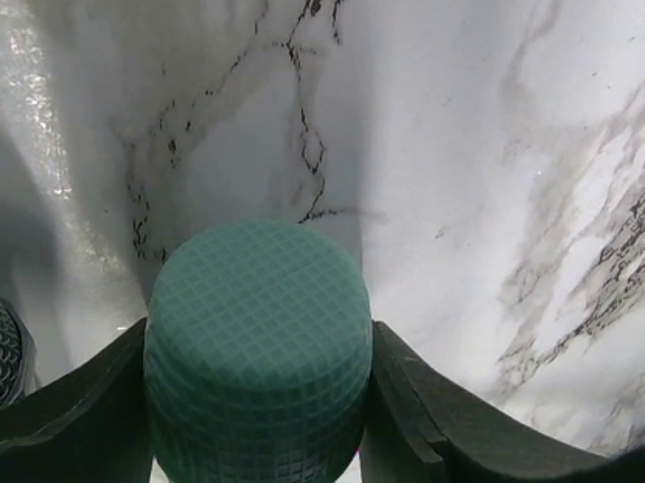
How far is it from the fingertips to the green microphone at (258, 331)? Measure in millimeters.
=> about 45 mm
